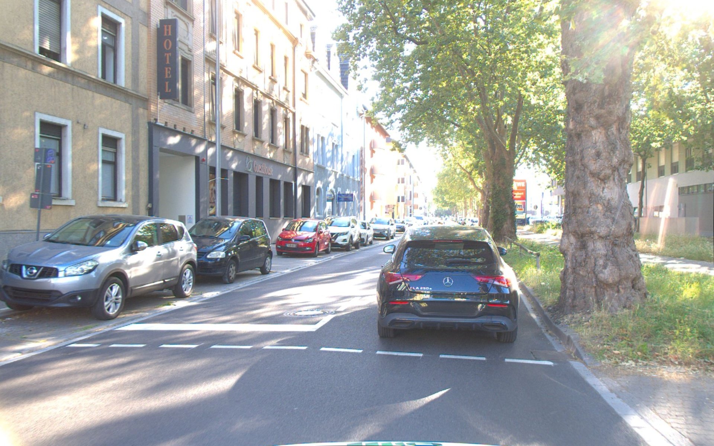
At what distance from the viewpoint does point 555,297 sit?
10190mm

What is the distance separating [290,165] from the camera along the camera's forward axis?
35553mm

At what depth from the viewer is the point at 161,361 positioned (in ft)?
22.4

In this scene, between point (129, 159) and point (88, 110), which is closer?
point (88, 110)

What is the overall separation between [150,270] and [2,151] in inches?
218

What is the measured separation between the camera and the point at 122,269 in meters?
9.84

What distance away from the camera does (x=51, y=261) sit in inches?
352

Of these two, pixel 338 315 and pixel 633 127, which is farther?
pixel 338 315

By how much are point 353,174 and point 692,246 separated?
38.8 m

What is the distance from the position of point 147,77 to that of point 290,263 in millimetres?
7433

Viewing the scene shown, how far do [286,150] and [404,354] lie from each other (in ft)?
93.1

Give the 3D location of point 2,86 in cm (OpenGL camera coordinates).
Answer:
(-805, 283, -1342)

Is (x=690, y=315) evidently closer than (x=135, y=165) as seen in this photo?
Yes

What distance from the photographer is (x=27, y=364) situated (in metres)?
6.93

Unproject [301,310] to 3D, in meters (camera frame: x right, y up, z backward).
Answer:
(-1.03, -1.48, -10.15)

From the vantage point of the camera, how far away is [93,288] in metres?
9.18

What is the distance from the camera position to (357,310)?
33.0ft

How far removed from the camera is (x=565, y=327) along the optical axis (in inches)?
314

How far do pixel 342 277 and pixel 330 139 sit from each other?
31.5 meters

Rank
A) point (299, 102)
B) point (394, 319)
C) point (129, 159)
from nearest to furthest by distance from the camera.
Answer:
point (394, 319) → point (129, 159) → point (299, 102)

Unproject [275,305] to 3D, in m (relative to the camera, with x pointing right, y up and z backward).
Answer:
(-1.60, -1.49, -10.94)

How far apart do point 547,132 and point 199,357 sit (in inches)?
1272

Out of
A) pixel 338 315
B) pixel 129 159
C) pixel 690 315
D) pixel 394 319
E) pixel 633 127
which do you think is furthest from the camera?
pixel 129 159
